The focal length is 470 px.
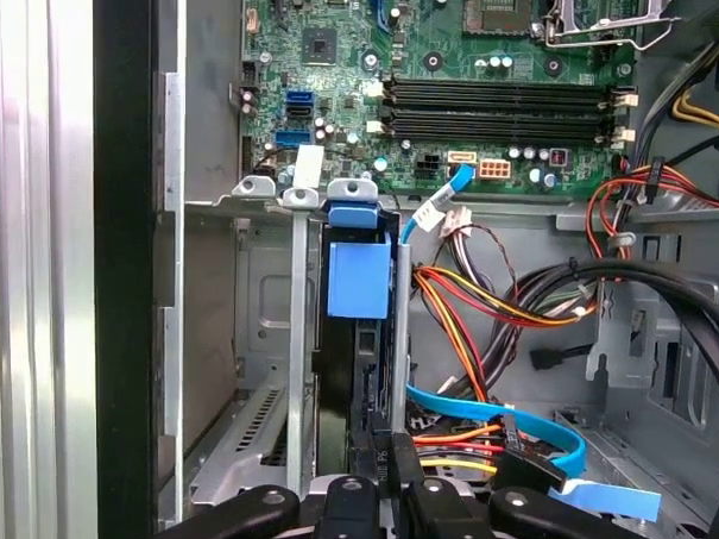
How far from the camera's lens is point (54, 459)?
0.341 m

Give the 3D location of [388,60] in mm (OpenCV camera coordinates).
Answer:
(18, -132, 296)

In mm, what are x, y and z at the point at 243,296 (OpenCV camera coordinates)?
(-80, 19, 323)

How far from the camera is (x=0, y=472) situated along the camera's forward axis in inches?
13.50

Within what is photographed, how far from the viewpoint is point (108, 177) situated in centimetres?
14.7

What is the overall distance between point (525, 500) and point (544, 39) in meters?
0.280

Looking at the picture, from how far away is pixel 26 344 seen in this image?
1.098 ft

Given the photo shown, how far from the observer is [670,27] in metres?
0.269

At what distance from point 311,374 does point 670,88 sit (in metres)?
0.278

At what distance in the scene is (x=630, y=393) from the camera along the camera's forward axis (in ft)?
0.935

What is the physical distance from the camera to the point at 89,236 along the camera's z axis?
329 mm

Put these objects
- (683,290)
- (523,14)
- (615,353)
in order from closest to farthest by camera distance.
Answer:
(683,290) → (615,353) → (523,14)

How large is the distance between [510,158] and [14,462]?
0.415 metres

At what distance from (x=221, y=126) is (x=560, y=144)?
0.682ft

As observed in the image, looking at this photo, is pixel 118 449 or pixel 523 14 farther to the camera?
pixel 523 14

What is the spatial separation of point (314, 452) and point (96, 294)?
3.72 inches

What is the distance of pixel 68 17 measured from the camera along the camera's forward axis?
318mm

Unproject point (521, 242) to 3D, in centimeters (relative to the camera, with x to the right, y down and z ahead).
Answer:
(10.8, -1.8, 31.7)

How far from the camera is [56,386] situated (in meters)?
0.337

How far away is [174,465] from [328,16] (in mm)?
267

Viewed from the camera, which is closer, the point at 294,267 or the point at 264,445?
the point at 294,267

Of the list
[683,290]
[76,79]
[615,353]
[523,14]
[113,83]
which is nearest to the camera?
[113,83]

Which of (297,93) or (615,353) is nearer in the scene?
(615,353)
